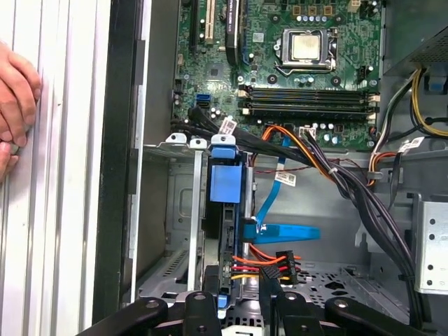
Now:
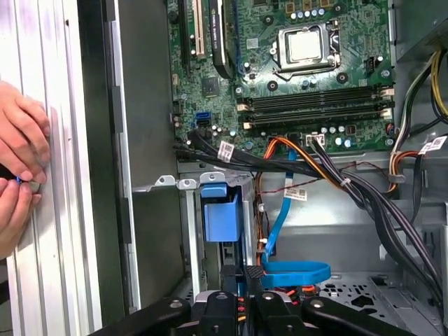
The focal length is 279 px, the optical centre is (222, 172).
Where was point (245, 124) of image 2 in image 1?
[244, 109]
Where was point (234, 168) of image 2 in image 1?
hidden
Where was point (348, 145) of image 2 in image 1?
[335, 142]
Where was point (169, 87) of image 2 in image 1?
[172, 65]
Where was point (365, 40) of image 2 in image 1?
[359, 51]
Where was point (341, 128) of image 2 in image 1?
[330, 125]
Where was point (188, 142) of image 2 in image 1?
[186, 120]
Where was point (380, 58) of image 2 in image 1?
[371, 68]
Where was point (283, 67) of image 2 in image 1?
[284, 63]
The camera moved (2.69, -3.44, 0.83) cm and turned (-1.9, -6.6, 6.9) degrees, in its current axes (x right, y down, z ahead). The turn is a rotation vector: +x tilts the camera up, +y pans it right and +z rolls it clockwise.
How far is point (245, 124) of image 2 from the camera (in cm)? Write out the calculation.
Same point in image 1: (244, 109)
Lens distortion: small
Corrected for the turn = (244, 109) rotated by (1.9, 6.6, -6.9) degrees = (268, 94)
Parallax in y = 94 − 124 = -30 px
Pixels from centre = 94 − 172 = -78 px
Depth = (focal length × move down − pixels from centre × move ahead) / parallax = (279 × (-3.44) − (-78) × 0.83) / (-30) = (-959.76 − (-64.74)) / (-30) = -895.02 / (-30) = 29.8 cm
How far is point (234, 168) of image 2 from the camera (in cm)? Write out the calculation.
Same point in image 1: hidden, so can't triangulate
Estimated depth ≈ 26.8 cm
